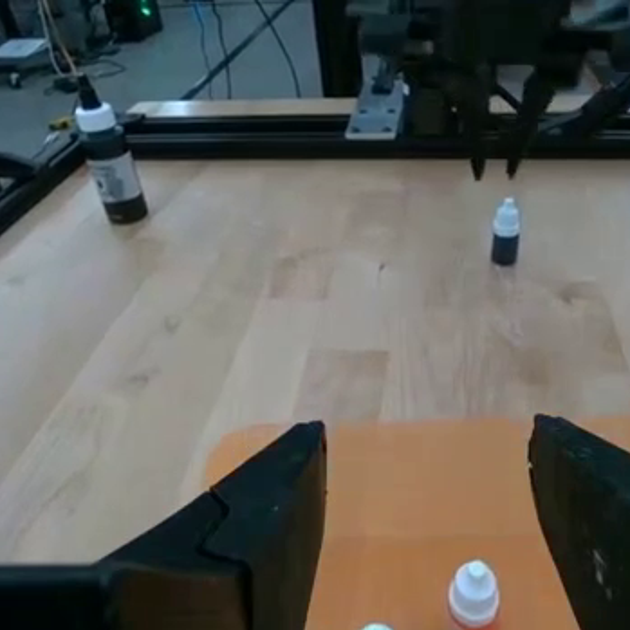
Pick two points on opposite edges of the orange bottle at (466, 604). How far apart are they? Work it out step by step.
Real size ≈ 1.7 cm
Edges: (448, 604), (499, 604)
Size in the image = 499 - 448 = 51 px
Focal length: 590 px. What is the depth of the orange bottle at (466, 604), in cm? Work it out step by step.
Depth = focal length × real size / size in the image = 590 × 1.7 / 51 = 19.7 cm
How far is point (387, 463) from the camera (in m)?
0.294
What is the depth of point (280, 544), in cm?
7.2
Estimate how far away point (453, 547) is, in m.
0.256
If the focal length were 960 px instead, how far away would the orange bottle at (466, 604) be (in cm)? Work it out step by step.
Depth = focal length × real size / size in the image = 960 × 1.7 / 51 = 32.0 cm
